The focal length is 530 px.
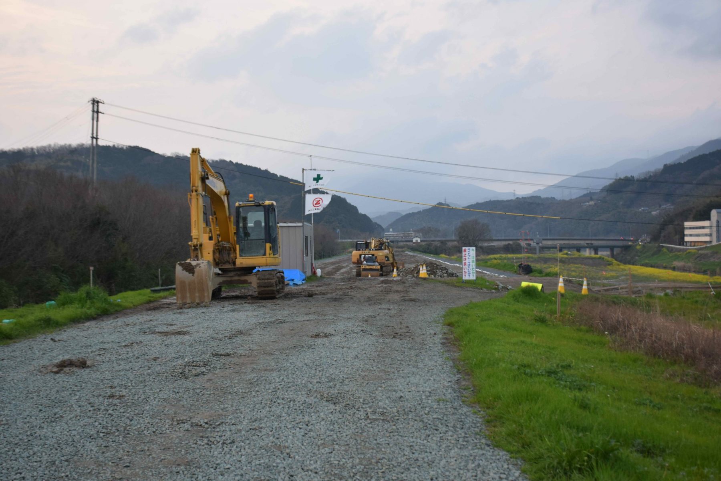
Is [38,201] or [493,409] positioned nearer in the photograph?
[493,409]

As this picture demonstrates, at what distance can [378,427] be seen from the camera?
5203 millimetres

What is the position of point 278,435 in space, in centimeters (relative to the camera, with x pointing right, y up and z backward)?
(-77, -181, -494)

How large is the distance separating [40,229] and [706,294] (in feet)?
110

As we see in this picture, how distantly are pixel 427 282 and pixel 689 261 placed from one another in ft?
152

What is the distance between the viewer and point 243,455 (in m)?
4.47

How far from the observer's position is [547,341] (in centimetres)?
1168

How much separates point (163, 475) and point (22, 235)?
78.3 feet

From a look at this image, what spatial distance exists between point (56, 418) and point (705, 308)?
23.2m

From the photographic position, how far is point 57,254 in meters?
25.4

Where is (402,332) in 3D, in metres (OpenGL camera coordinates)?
(0.92, -2.01, -11.55)

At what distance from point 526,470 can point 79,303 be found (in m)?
14.5

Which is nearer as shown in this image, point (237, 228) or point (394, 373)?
point (394, 373)

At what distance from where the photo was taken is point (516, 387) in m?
6.43

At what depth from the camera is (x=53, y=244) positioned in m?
25.4

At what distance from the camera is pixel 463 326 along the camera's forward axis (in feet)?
39.9

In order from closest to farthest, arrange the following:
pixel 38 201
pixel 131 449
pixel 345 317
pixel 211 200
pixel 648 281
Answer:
pixel 131 449 < pixel 345 317 < pixel 211 200 < pixel 38 201 < pixel 648 281

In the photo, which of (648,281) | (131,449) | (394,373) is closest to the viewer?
(131,449)

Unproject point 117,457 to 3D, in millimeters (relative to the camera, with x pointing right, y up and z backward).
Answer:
(-2028, -1814, -4441)

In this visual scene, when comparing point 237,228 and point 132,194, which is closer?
point 237,228

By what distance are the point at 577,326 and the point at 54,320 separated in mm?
13663

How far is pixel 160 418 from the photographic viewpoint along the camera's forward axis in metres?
5.50

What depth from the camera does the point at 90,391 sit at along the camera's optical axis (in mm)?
6559
